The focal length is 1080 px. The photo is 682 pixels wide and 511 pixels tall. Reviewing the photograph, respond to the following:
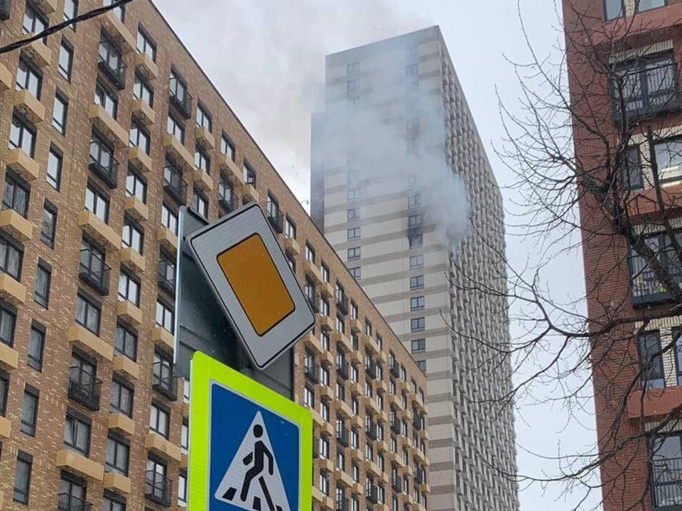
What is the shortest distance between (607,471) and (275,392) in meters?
23.2

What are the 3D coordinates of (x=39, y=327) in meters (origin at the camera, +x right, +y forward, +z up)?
(-9.60, 34.73, -2.30)

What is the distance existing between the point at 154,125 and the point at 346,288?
23329mm

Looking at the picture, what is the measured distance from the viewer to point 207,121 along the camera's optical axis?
49.4m

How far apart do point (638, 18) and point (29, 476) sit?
22.0 metres

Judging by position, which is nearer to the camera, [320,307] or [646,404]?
[646,404]

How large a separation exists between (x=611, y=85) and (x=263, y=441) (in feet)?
28.7

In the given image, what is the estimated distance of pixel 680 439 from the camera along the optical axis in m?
25.8

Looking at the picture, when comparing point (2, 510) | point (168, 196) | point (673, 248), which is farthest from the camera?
point (168, 196)

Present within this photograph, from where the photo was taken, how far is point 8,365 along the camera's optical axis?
1276 inches

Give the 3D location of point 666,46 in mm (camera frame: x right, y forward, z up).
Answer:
(8713, 28808, 5598)

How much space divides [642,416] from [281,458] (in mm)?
7179

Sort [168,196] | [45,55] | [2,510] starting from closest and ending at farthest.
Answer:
[2,510] < [45,55] < [168,196]

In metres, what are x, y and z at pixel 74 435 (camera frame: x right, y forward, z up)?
(-8.70, 35.55, -5.87)

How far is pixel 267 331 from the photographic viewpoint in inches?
171

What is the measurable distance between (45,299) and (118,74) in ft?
35.1

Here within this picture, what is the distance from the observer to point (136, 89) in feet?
143

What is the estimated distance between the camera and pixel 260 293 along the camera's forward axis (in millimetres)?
4348

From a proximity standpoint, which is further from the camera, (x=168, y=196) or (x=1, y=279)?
(x=168, y=196)

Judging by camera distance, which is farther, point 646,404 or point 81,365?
point 81,365

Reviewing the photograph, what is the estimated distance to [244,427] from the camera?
4076 millimetres

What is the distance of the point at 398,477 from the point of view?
68.7 metres

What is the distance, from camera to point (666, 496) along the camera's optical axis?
24.7 m
